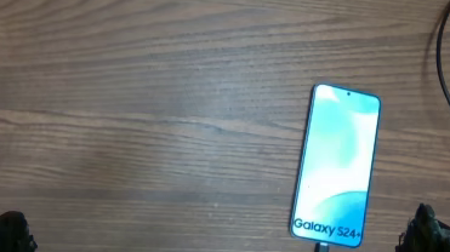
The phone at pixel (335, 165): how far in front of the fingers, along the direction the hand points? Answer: 10.2 in.
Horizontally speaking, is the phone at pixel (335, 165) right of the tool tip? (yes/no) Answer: Yes.
